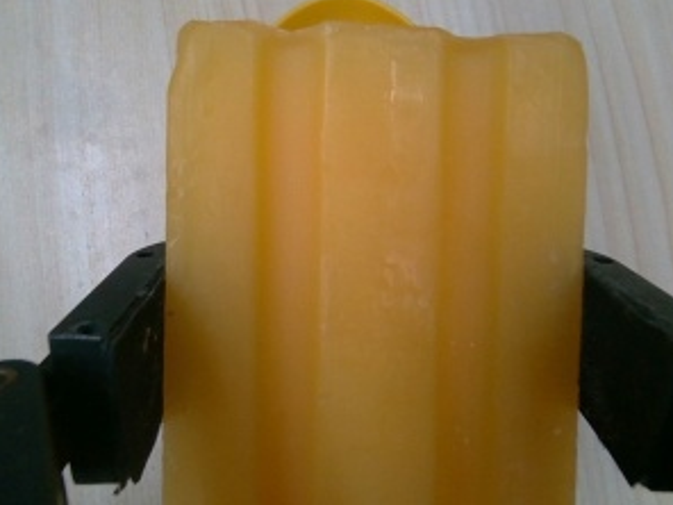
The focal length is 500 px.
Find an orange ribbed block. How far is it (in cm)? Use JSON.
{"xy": [378, 151], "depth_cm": 7.7}
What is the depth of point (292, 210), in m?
0.078
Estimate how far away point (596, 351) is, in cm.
7.9
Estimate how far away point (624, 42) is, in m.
0.196
